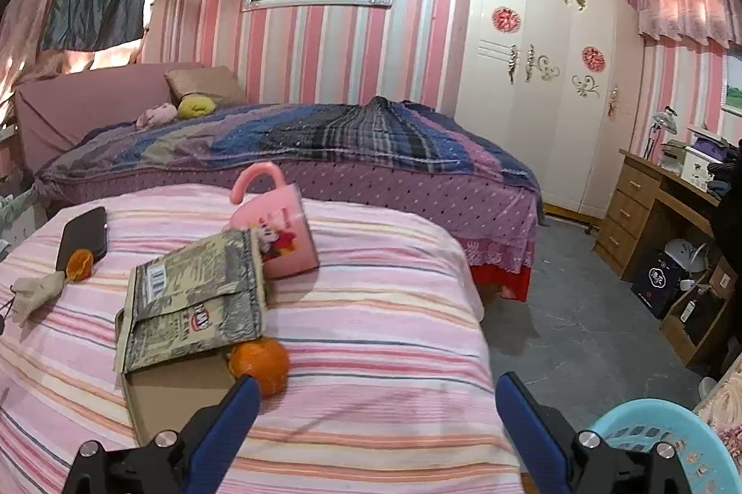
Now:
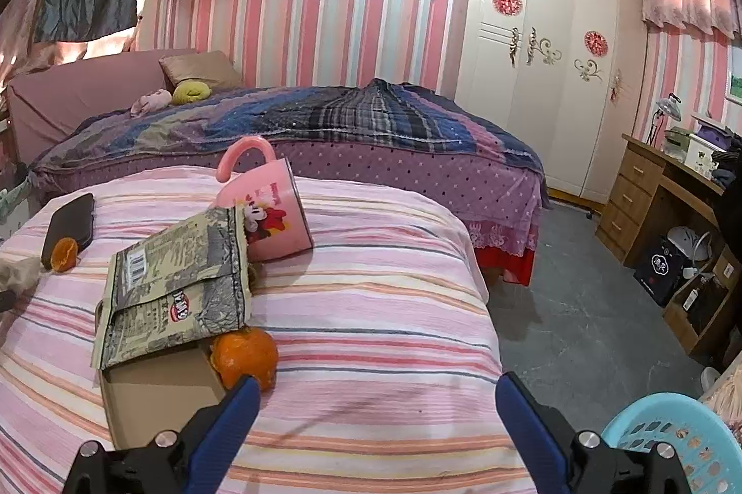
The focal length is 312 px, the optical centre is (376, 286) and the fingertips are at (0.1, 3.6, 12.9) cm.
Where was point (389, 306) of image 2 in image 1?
[388, 320]
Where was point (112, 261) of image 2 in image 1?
[132, 274]
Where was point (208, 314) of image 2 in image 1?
[227, 325]
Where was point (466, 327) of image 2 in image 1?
[457, 339]
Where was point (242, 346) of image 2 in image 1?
[258, 354]
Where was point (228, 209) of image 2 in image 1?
[244, 231]
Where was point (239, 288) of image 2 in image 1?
[255, 303]
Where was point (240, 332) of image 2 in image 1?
[256, 342]
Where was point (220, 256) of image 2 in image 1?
[238, 274]
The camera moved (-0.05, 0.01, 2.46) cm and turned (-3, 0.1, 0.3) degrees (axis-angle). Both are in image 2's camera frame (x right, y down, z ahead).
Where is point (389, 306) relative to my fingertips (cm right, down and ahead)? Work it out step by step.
Same point in image 1: (388, 320)
Lens distortion: small
With the camera's turn undone = (388, 320) rotated by (3, -0.1, -0.3) degrees = (388, 303)
Shift in y = 303 − 306 = -3 px, too small to triangulate
Estimated depth ≈ 20.6 cm
Right of the camera = (x − centre x) × depth ÷ focal length = (389 − 376) × 20.6 ÷ 312 = 0.9 cm
Down from the camera = (y − centre y) × depth ÷ focal length = (306 − 286) × 20.6 ÷ 312 = 1.3 cm
From the fingertips = (right, down, depth) − fingertips = (0.9, 1.3, 20.6) − (0.1, 3.6, 12.9) = (0.8, -2.3, 7.7) cm
Would closing now pinch that exact spot? no
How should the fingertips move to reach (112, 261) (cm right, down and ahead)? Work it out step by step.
Same point in image 1: (132, 274)
Lens distortion: too large to triangulate
Estimated depth ≈ 17.4 cm
Right of the camera ≈ -20.1 cm
Down from the camera ≈ -1.9 cm
From the fingertips = (right, down, depth) − fingertips = (-20.1, -1.9, 17.4) − (0.1, 3.6, 12.9) = (-20.2, -5.5, 4.5) cm
Would closing now pinch that exact spot? no
